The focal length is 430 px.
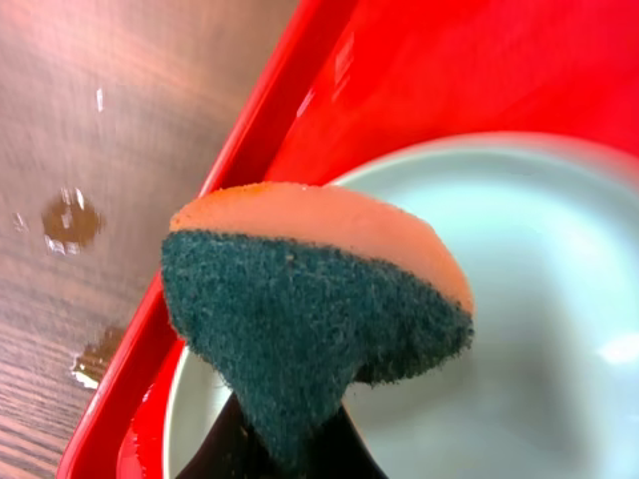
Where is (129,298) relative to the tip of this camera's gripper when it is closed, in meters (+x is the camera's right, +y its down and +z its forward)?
(-0.055, -0.014, 0.044)

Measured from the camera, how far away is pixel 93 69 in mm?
131

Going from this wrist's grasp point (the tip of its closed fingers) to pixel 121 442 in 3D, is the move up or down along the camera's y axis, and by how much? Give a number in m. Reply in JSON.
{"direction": "down", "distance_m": 0.035}

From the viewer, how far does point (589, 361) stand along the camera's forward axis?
6.09 inches

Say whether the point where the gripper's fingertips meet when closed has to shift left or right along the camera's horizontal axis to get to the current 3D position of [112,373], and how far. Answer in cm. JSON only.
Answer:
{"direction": "left", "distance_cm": 5.3}

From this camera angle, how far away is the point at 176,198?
0.137 meters

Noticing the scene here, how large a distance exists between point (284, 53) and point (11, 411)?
14.7cm

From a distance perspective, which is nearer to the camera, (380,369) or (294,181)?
(380,369)

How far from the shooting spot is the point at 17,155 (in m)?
0.131

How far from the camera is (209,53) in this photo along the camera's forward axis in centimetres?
13.5

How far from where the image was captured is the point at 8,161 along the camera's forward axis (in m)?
0.130

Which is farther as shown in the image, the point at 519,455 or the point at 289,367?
the point at 519,455

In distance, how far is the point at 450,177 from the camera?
0.143m

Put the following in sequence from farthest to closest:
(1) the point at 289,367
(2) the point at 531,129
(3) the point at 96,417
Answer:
(2) the point at 531,129
(3) the point at 96,417
(1) the point at 289,367

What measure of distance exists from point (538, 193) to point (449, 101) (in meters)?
0.042

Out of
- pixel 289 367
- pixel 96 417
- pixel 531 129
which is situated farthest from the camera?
pixel 531 129

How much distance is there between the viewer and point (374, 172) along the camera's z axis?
140 millimetres

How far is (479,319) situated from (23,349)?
0.153 meters

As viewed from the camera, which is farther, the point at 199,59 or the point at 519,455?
the point at 519,455

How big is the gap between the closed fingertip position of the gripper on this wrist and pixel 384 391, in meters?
0.064

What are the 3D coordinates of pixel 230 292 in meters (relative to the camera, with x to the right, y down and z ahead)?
(-0.014, 0.008, 0.069)

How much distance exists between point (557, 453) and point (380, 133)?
128 mm

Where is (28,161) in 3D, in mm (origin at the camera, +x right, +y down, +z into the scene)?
(-93, -25, 131)

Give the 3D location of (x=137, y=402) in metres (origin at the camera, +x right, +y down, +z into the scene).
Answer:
(-0.060, 0.054, 0.138)

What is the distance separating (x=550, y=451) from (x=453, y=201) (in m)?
0.096

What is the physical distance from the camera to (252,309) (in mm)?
68
